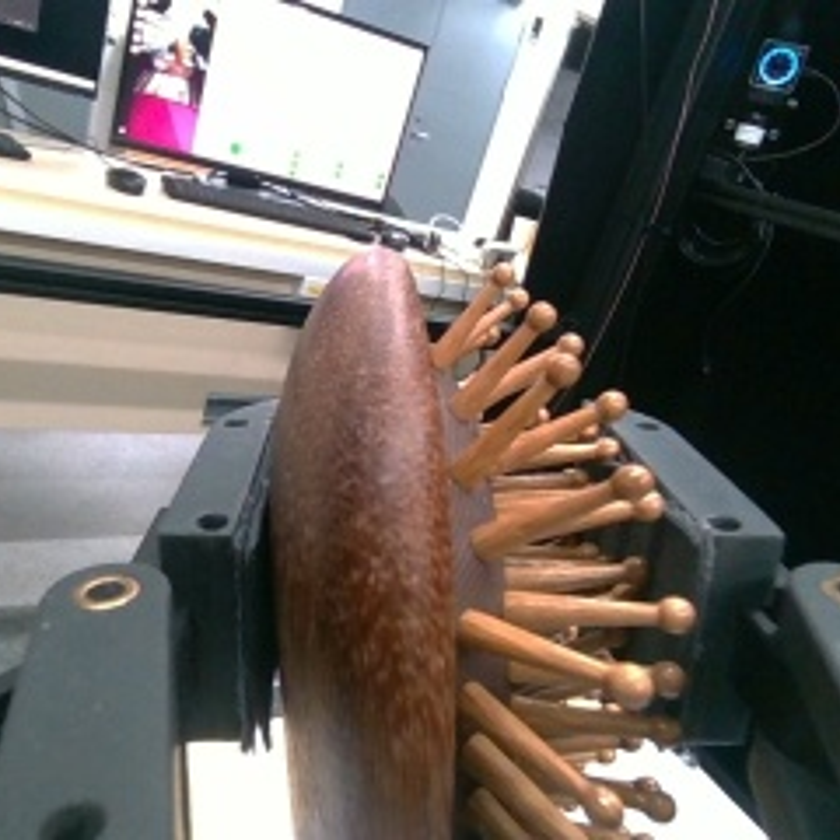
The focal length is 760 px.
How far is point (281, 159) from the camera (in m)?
1.626
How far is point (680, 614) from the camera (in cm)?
8.1
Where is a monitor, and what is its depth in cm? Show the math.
Position in the image: (267, 85)
Edge pixels: (123, 60), (407, 122)
Span in pixels = sqrt((407 - 123)^2 + (122 - 60)^2) = 291 px
True span: about 61.0 cm
Depth = focal length * true span / span in pixels = 760 * 61.0 / 291 = 159.3 cm
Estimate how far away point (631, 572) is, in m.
0.092
